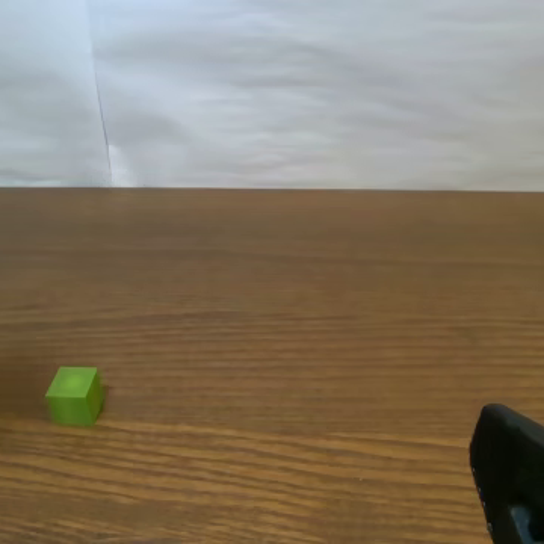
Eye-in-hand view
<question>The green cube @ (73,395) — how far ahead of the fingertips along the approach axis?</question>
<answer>The green cube @ (73,395) is 163 millimeters ahead.</answer>
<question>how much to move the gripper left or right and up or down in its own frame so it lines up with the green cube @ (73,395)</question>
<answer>The gripper should go 100 millimeters to the left and 138 millimeters down.</answer>
